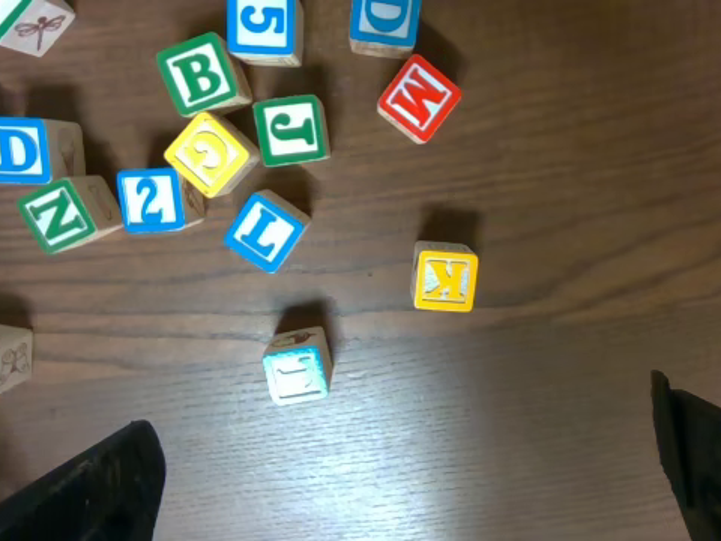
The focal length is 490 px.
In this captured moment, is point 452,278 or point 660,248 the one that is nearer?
point 452,278

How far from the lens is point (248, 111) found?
259mm

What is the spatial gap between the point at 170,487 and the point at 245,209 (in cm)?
19.0

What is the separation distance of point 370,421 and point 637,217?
0.646 ft

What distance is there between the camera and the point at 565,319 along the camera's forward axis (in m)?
0.280

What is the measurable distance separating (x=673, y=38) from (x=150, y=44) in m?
0.272

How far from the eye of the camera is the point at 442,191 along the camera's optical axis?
26.6 cm

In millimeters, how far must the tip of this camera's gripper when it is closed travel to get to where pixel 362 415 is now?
209

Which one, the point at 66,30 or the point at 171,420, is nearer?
the point at 66,30

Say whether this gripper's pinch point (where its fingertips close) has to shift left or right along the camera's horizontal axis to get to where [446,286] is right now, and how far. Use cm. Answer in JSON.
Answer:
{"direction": "right", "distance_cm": 3.8}

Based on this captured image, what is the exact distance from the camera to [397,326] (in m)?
0.284

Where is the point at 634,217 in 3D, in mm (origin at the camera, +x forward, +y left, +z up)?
(265, -156, 30)

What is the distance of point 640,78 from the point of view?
0.817ft

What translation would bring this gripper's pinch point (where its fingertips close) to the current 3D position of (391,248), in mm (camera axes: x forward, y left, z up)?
(179, -12, 47)

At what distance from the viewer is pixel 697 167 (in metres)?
0.258

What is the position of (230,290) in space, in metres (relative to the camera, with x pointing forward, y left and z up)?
(0.282, 0.073, -0.011)

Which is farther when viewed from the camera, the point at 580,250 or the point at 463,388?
the point at 463,388

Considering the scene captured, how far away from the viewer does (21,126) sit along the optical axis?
23.6 cm

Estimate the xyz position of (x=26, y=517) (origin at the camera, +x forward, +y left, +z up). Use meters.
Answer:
(0.066, 0.043, -0.032)

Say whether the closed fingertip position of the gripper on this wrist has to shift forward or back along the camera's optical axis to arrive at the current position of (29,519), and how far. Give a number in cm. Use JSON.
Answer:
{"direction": "back", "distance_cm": 2.8}

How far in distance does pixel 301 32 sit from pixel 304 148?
6.1 cm

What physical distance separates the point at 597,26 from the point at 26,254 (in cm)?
33.2

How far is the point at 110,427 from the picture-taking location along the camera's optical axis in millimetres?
303

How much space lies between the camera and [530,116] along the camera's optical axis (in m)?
0.255

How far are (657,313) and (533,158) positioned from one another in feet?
0.395
